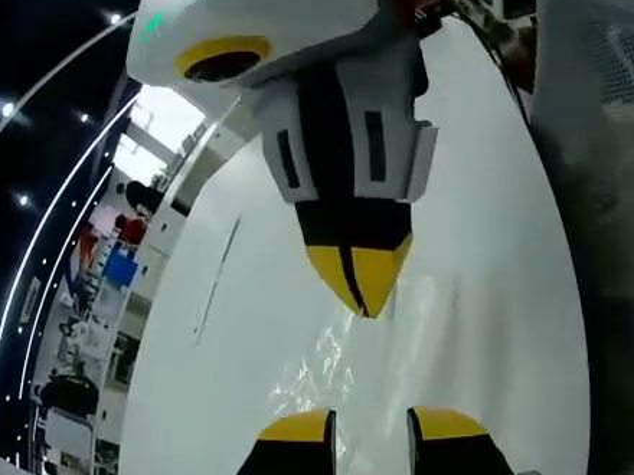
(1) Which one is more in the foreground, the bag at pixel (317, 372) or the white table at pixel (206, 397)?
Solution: Closer: the bag
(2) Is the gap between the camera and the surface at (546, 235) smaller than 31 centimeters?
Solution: yep
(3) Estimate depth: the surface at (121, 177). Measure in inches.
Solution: Roughly 209.3 inches.
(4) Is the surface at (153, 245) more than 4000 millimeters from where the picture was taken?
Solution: nope
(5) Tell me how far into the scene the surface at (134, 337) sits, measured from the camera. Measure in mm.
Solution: Looks like 3670 millimeters.
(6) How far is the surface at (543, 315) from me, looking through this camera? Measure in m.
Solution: It's about 0.160 meters away.
